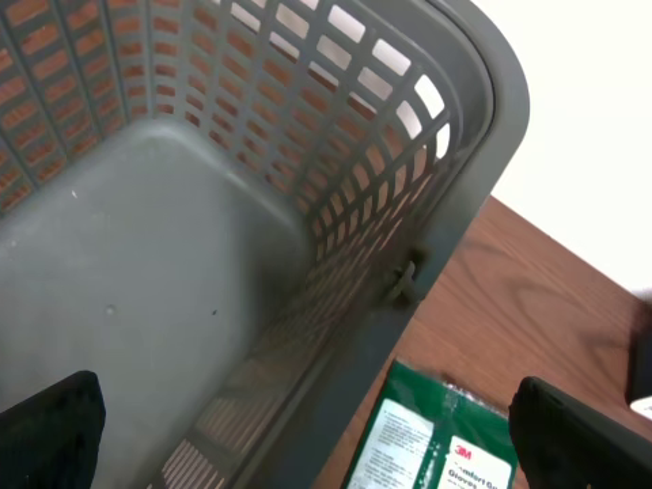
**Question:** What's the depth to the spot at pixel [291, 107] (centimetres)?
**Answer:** 36.0 centimetres

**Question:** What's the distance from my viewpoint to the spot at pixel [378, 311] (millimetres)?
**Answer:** 168 millimetres

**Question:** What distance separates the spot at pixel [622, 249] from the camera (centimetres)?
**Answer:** 54.4 centimetres

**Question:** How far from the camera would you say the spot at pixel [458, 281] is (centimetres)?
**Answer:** 51.5 centimetres

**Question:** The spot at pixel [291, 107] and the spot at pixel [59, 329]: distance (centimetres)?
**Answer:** 27.2 centimetres

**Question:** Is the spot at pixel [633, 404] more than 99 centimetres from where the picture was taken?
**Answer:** No

